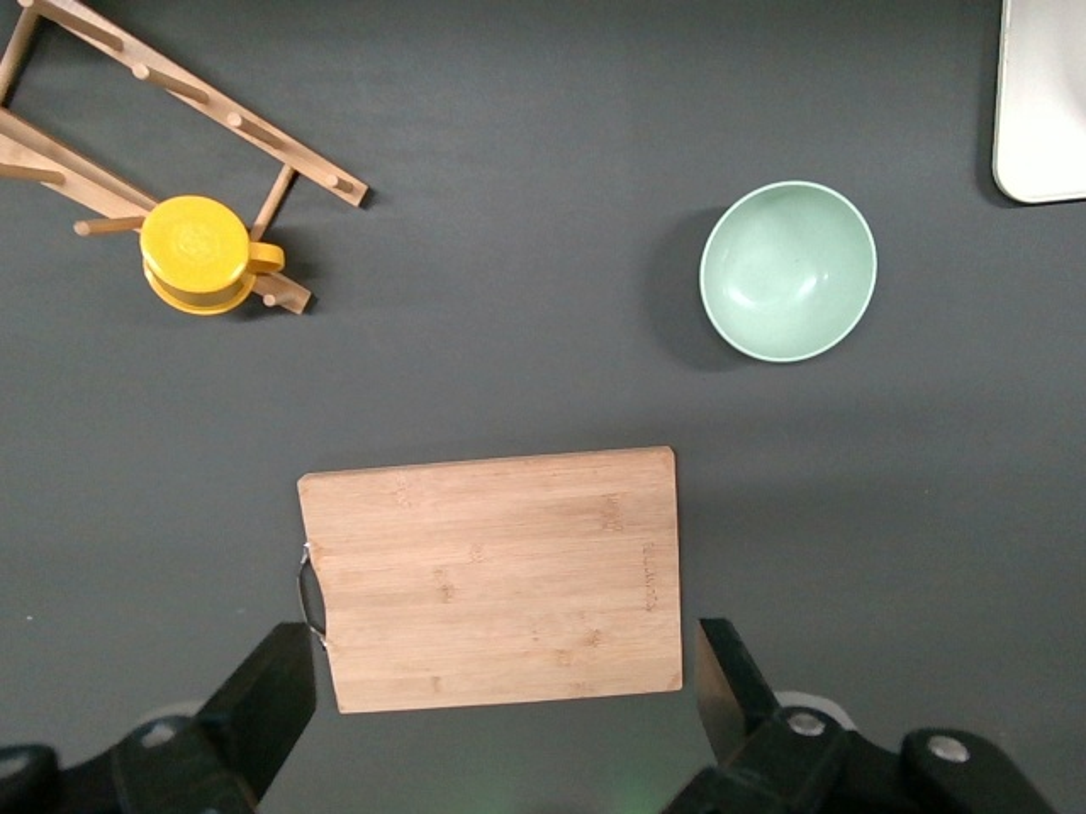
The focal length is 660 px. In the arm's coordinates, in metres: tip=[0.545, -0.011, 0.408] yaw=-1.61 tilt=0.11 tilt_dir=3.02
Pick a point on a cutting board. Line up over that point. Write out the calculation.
Cutting board: at (506, 580)
Spot straight below the gripper: (540, 392)
Error right in the picture ≈ -0.034 m
Error up in the picture ≈ -0.170 m
Picture right, in the arm's axes = (cos(yaw), sin(yaw)) = (cos(-1.61), sin(-1.61)) = (-0.039, -0.999)
Picture up, in the arm's axes = (-sin(yaw), cos(yaw)) = (0.999, -0.039)
Move = error right · picture right + error up · picture up = -0.034 · (-0.039, -0.999) + (-0.170) · (0.999, -0.039) = (-0.169, 0.041) m
Goal = tip + move = (0.545, -0.011) + (-0.169, 0.041) = (0.376, 0.030) m
Length of the move = √((-0.169)² + 0.041²) = 0.174 m
Lined up before the move (within 0.02 m)? 0.174 ≥ 0.02, so no
